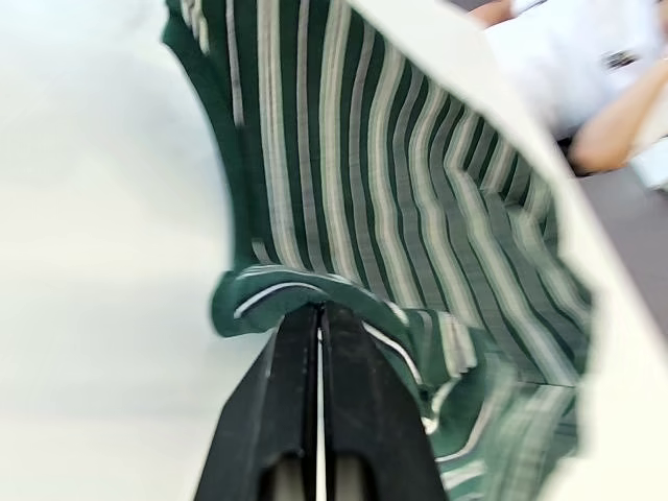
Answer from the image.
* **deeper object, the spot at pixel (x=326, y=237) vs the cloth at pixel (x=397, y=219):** cloth at pixel (x=397, y=219)
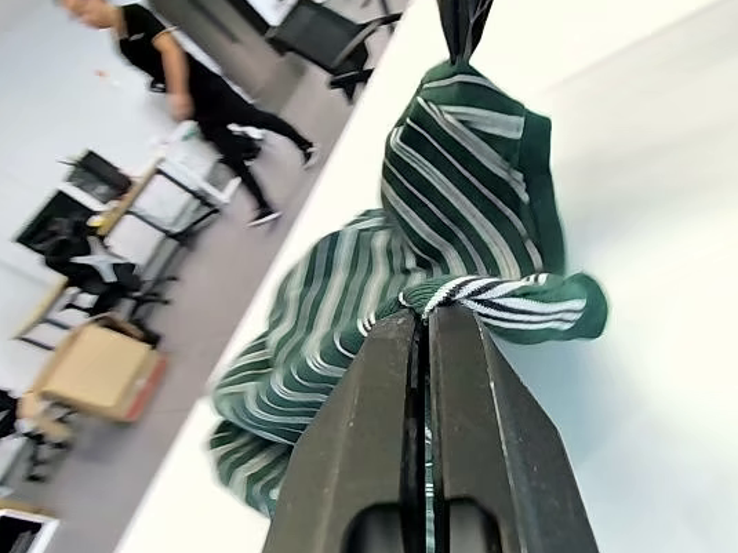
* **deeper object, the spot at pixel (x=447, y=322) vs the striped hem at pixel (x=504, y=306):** striped hem at pixel (x=504, y=306)
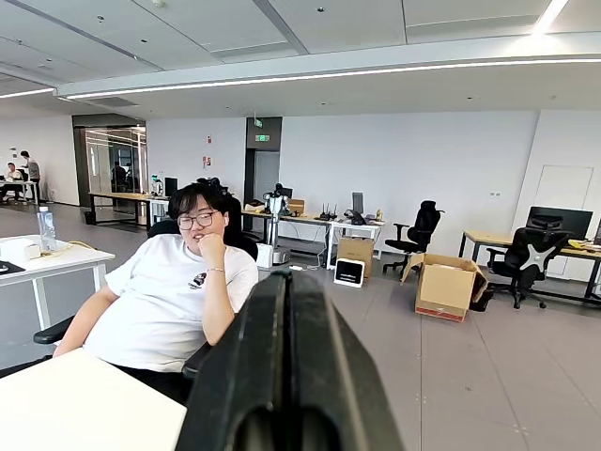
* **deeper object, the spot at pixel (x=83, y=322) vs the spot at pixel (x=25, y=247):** spot at pixel (x=25, y=247)
